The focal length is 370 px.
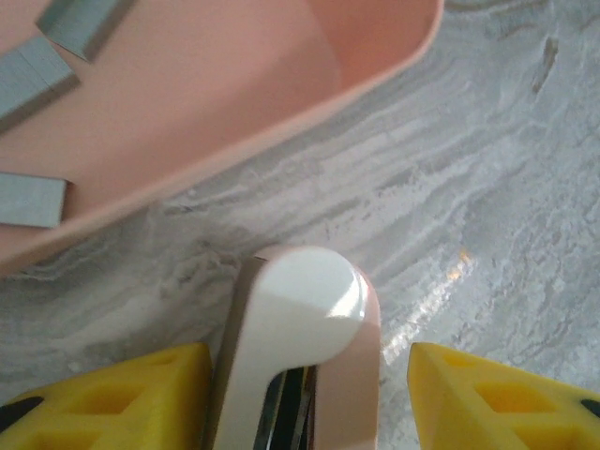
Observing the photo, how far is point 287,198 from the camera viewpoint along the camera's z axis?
0.352ft

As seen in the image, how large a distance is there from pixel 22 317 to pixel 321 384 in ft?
0.248

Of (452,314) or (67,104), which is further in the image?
(452,314)

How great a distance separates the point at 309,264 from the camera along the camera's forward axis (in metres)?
0.078

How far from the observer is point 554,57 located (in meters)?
0.133

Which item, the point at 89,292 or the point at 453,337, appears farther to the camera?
the point at 453,337

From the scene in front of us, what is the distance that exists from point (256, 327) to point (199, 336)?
0.106ft

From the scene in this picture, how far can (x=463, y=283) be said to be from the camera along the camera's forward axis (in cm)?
11.8

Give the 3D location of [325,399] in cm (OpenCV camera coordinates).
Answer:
(0.5, 3.8, 8.0)

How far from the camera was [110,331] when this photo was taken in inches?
3.68

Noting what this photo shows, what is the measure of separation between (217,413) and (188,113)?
7.6 cm

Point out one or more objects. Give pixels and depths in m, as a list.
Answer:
- tray (234, 66): 0.106 m
- stapler (304, 304): 0.077 m

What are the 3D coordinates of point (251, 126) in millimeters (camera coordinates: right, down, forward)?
(-15, -28, 105)

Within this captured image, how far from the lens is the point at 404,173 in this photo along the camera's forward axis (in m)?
0.116

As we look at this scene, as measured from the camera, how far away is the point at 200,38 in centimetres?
10.4

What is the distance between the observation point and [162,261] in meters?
0.098

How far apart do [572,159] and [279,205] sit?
0.108 meters
